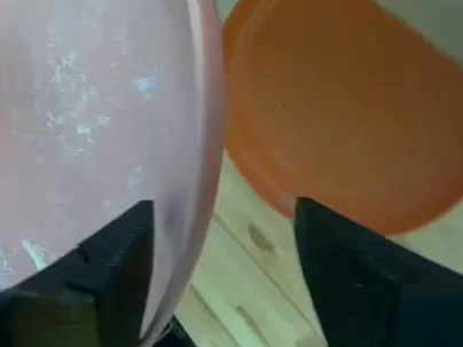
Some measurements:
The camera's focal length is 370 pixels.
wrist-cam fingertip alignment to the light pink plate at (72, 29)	Left 6 centimetres; up 5 centimetres
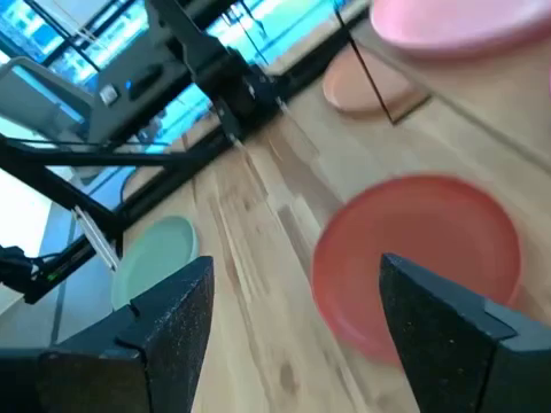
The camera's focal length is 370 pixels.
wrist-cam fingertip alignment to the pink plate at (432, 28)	Right 14 centimetres; up 9 centimetres
